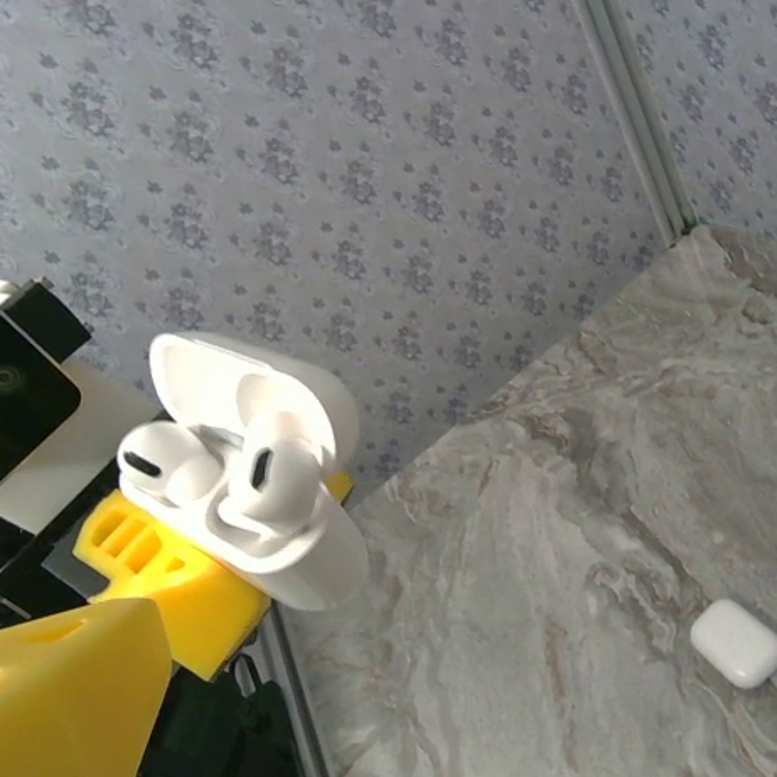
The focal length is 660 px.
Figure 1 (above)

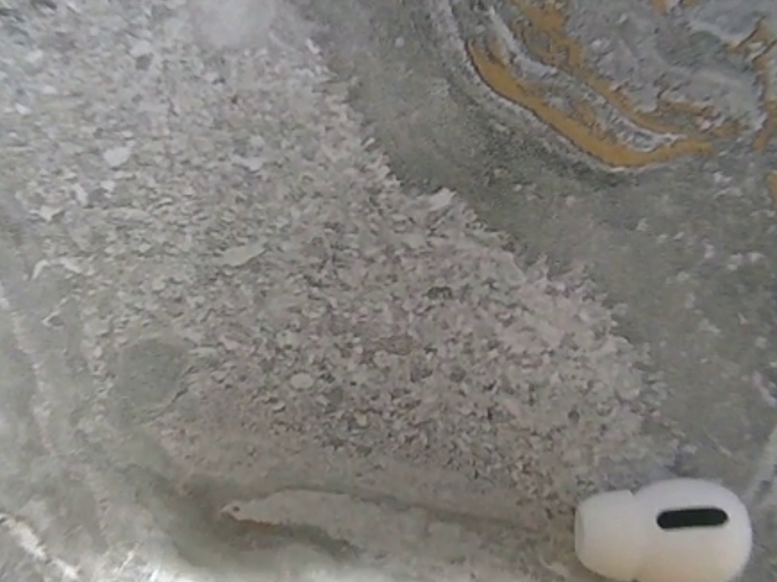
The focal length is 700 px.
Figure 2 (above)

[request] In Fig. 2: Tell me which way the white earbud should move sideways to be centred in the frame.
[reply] left
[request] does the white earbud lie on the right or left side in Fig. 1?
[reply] left
